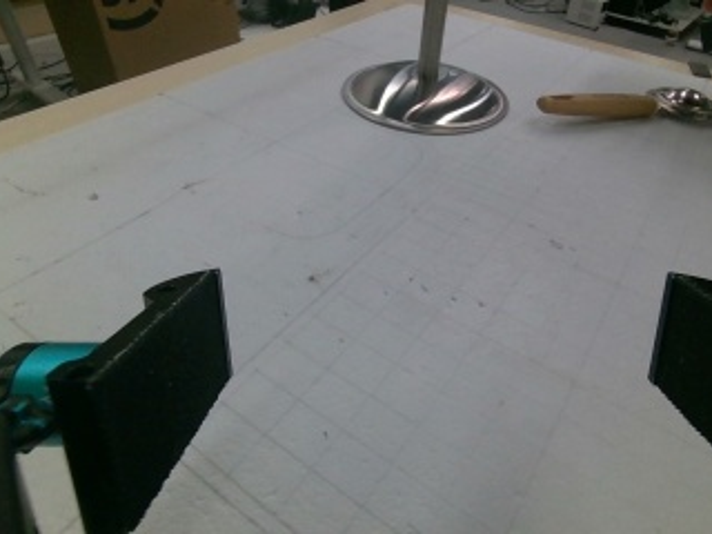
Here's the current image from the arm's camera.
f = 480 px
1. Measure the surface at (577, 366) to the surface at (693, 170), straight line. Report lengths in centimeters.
24.1 centimeters.
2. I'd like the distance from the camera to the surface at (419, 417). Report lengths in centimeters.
20.4 centimeters.
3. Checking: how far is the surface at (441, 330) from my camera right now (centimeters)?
23.8 centimeters.
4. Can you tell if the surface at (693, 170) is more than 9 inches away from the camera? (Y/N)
Y.
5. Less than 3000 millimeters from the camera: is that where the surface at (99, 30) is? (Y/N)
Y.
